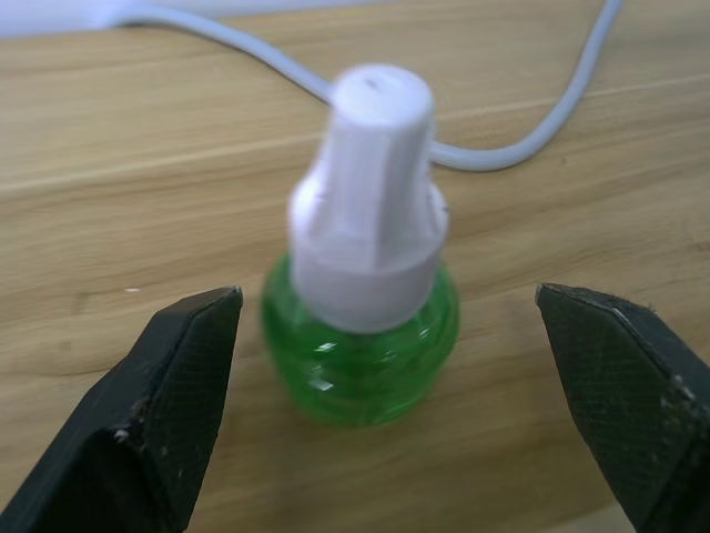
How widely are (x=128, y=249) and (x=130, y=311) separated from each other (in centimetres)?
1.9

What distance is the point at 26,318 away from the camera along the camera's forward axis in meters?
0.115

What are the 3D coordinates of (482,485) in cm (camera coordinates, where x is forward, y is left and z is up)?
(9.1, -2.8, -4.6)

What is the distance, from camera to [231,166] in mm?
144

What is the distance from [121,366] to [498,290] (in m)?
0.096

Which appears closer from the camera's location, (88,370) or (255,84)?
(88,370)

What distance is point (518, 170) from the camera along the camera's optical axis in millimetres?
150

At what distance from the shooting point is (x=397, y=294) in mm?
71

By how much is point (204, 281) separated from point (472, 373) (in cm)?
7.5

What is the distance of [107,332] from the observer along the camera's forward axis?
114 mm

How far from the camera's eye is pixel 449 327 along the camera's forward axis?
0.091 m

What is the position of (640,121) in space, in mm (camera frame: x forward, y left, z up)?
(170, -115, 57)

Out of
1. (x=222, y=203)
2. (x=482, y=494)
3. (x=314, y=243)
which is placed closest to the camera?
(x=314, y=243)

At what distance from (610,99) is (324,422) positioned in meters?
0.172

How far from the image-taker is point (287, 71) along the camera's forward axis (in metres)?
0.168

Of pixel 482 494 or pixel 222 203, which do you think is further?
pixel 222 203

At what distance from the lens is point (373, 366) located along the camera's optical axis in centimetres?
8.2

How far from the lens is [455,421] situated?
99mm

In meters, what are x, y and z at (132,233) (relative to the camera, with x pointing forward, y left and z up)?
(0.127, 0.063, 0.009)

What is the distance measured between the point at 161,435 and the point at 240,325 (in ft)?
0.172

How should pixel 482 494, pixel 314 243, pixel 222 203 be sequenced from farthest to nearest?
1. pixel 222 203
2. pixel 482 494
3. pixel 314 243

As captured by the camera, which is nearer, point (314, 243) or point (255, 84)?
point (314, 243)

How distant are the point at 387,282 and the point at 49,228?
11.0cm
